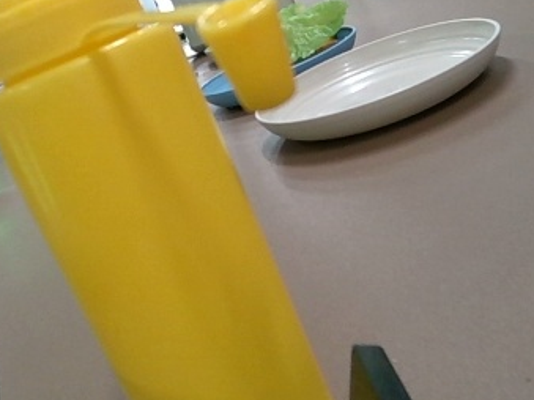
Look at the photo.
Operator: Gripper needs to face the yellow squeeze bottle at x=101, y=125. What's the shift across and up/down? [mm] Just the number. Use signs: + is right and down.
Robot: -12, -67
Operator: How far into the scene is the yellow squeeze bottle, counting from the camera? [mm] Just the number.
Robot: 117
